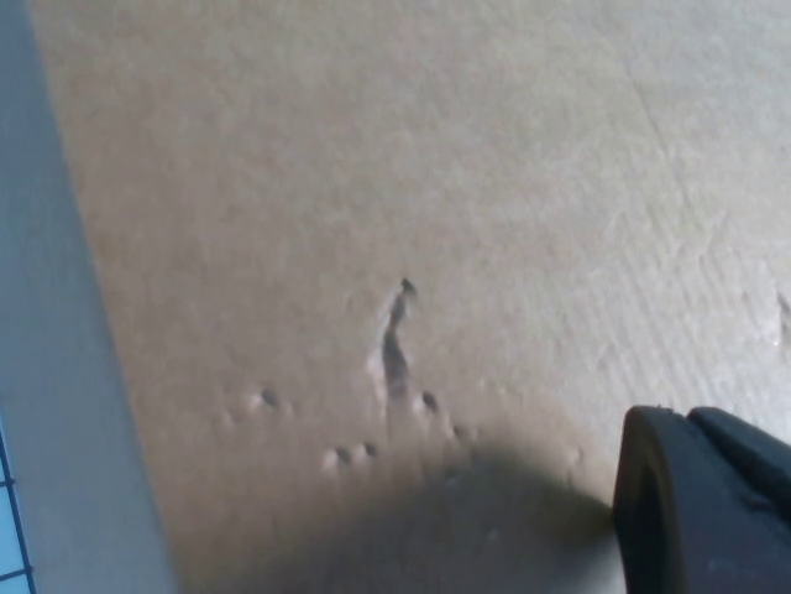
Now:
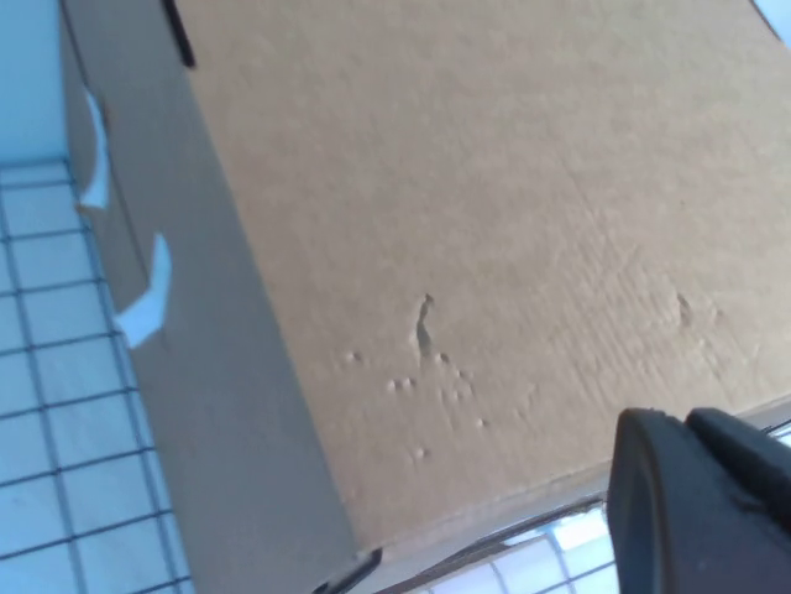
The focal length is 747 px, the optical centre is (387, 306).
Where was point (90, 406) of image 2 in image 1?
out of view
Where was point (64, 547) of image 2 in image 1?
out of view
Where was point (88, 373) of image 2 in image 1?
out of view
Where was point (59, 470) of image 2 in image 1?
out of view
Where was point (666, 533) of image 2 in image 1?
on the gripper
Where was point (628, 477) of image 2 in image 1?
on the gripper
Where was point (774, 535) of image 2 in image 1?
on the gripper
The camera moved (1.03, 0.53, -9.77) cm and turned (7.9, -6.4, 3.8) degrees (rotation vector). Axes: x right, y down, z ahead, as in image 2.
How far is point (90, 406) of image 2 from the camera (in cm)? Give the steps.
Same point in image 1: out of view, so can't triangulate
Depth ≈ 45.2 cm
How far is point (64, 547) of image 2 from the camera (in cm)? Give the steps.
Same point in image 1: out of view, so can't triangulate
Depth ≈ 41.4 cm
